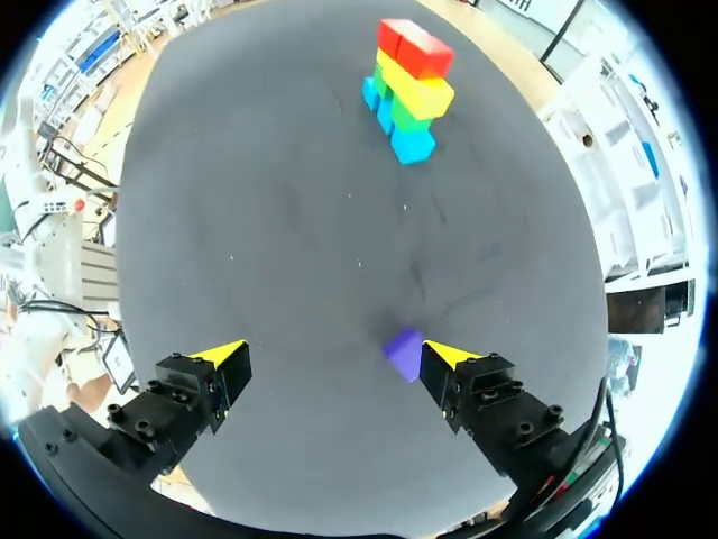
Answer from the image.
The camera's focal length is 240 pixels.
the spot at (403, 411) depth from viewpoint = 18.3 centimetres
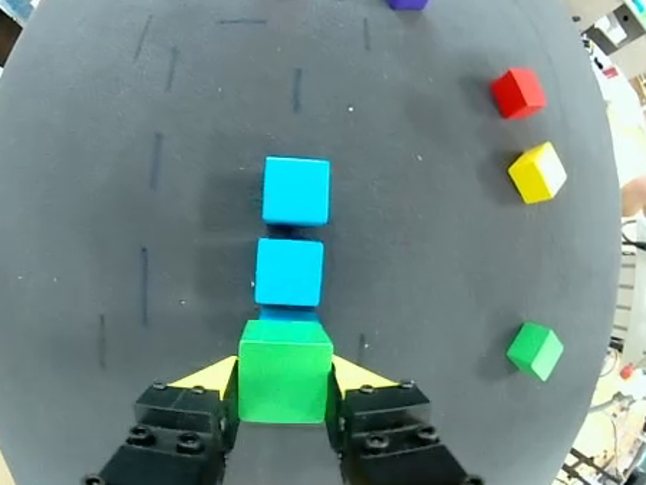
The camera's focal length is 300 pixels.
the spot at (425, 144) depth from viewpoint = 18.1 centimetres
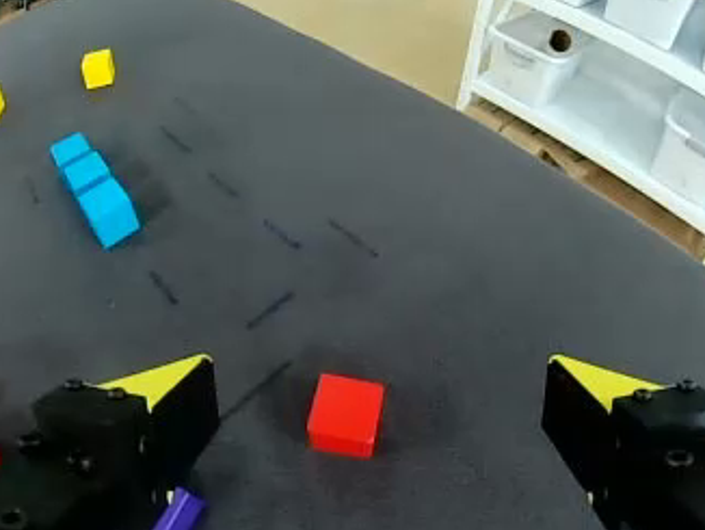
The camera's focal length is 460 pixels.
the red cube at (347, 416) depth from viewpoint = 20.0 centimetres
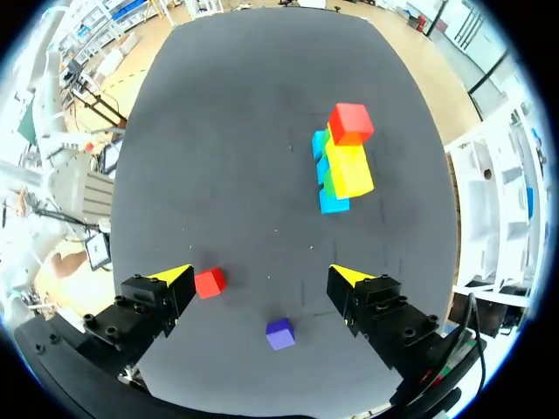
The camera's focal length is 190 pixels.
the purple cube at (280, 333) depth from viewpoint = 18.9 centimetres
